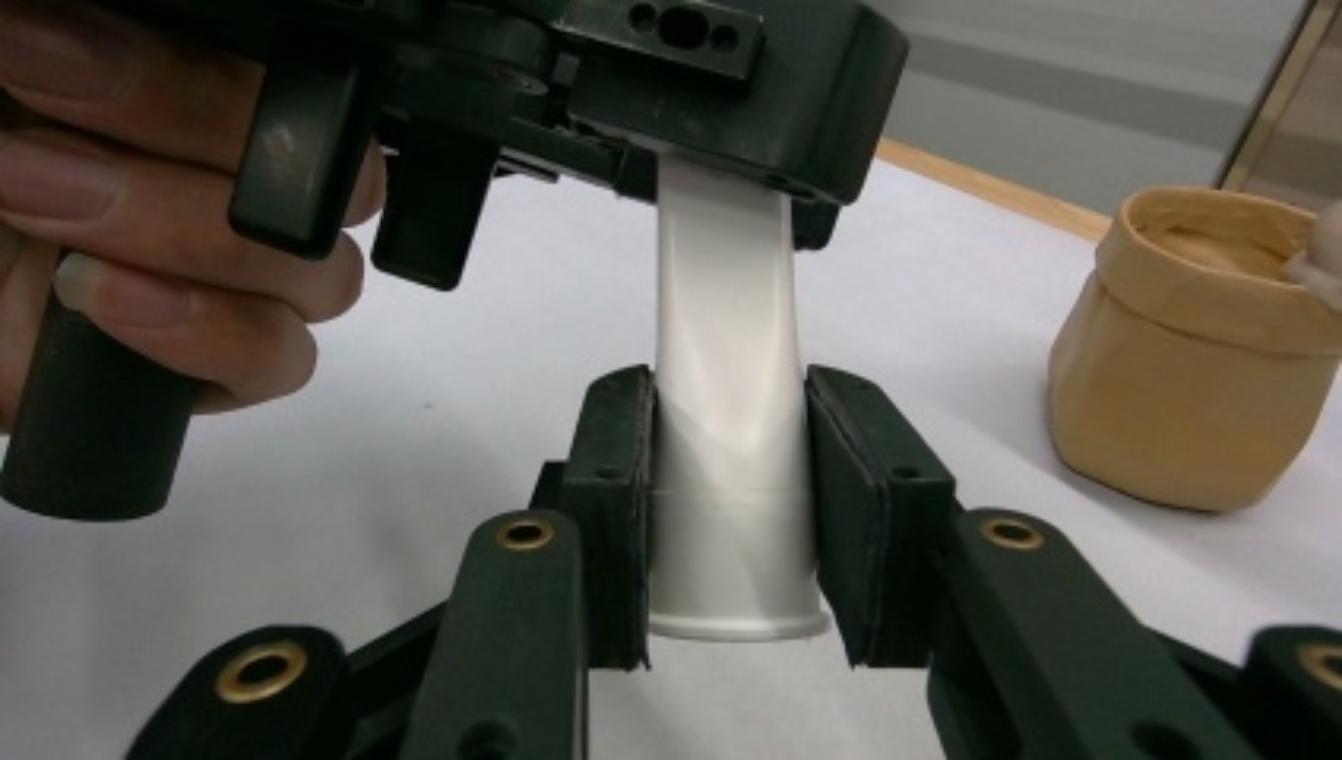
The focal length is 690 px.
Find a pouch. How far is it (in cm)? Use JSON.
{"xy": [1194, 356], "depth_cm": 19.2}
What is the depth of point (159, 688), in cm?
16.6
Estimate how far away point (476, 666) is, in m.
0.049
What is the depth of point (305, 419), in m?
0.249
